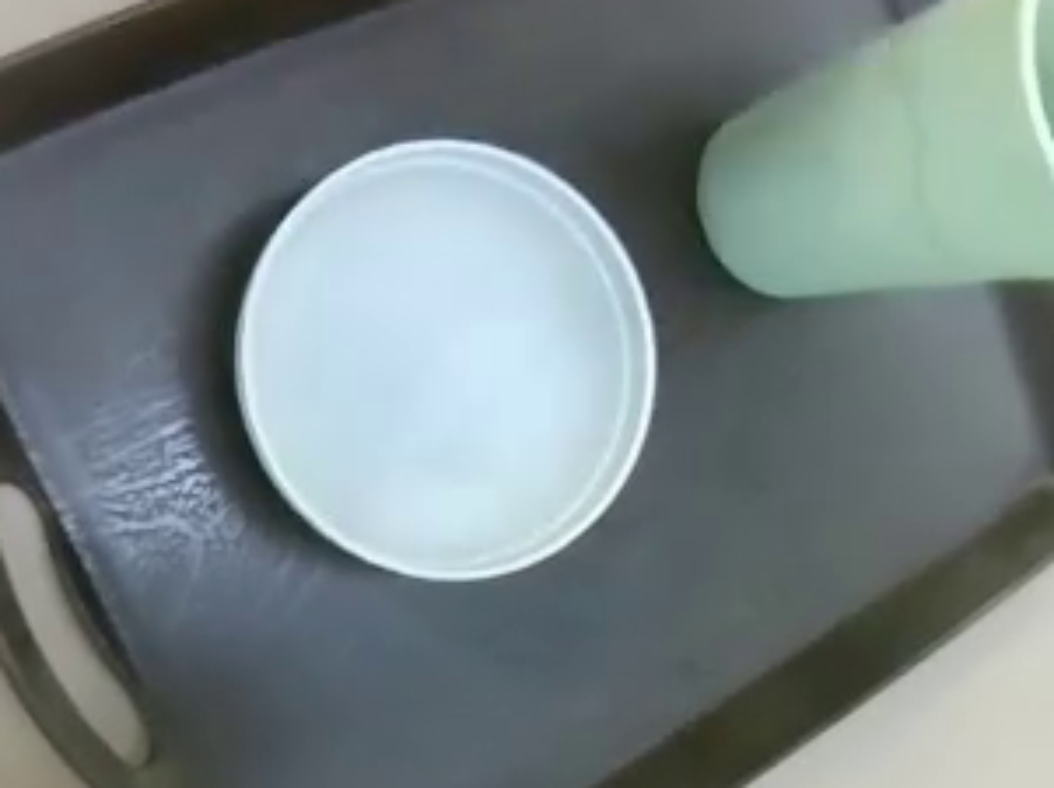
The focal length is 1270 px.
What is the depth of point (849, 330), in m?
0.435
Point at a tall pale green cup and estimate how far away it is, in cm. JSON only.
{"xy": [957, 124], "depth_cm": 27.9}
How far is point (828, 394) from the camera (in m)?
0.433
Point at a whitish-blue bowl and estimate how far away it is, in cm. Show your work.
Location: (446, 355)
Edge pixels: (293, 207), (600, 514)
Size in pixels = √((600 - 293)² + (514 - 207)²) = 434 px
Real size ≈ 11.4 cm
Depth = focal length · real size / size in pixels = 1270 · 11.4 / 434 = 33.4 cm
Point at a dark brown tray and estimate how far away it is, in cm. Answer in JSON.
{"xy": [113, 299], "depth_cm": 33.9}
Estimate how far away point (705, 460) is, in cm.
41.4
